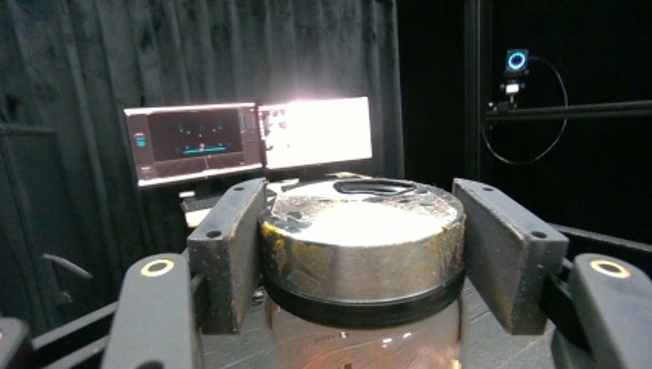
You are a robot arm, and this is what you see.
Say whether the point at column 56, row 148 sits closer to the lens than the point at column 625, row 168 does.
=> no
Which is at less depth: the point at column 268, row 220 or the point at column 443, row 40?
=> the point at column 268, row 220
Which has the lower depth value, the point at column 260, row 94 or the point at column 20, row 203?
=> the point at column 20, row 203
Taking depth into account, what's the distance between the point at column 260, row 94 and the point at column 472, row 202?
=> about 2038 mm
depth of the point at column 472, row 202
=> about 90 mm
Give me the direct distance from the point at column 20, row 203 to the point at column 268, row 220.
=> about 1295 mm
